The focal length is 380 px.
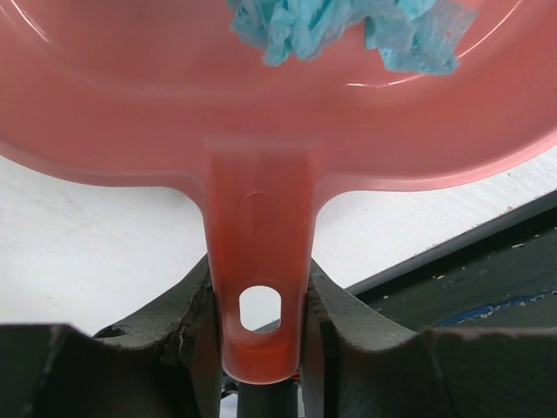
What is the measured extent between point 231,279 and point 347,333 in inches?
1.66

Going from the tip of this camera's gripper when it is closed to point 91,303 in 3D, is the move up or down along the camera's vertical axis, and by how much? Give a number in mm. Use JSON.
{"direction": "down", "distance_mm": 46}

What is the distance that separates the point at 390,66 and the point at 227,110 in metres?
0.045

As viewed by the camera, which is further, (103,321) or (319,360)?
(103,321)

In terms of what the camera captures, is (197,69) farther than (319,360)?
Yes

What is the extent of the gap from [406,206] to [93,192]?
132 mm

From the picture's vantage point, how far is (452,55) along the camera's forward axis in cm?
9.8

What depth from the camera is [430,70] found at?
101 millimetres

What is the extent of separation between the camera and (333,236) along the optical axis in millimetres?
181

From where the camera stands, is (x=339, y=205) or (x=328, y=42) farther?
(x=339, y=205)

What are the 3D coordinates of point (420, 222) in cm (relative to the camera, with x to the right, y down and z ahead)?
(6.3, 0.6, 17.0)

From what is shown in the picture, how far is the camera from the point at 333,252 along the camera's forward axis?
0.635ft

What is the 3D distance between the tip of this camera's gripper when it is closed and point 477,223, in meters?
0.097

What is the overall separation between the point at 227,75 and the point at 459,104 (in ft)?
0.202

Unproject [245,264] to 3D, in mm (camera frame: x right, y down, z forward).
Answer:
(-9, 15, 100)

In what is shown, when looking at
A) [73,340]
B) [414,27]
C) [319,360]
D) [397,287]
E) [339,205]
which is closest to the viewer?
[73,340]

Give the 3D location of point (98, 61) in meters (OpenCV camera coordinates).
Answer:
(-0.047, -0.038, 0.097)

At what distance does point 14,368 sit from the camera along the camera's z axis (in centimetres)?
3.1

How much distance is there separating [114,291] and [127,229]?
83 mm

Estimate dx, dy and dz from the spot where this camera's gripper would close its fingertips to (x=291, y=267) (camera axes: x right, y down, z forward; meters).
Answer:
(0.010, -0.004, -0.049)

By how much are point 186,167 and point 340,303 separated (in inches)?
1.94

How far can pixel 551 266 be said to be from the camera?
8.11 inches

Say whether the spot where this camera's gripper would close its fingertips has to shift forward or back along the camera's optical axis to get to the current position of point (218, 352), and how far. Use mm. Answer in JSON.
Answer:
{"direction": "back", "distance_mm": 47}

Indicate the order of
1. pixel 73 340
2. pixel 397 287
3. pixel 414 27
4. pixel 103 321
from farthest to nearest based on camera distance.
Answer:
pixel 103 321
pixel 397 287
pixel 414 27
pixel 73 340

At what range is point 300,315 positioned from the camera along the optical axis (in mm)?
105

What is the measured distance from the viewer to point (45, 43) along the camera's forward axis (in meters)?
0.093

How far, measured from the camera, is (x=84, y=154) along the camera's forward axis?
0.289 ft
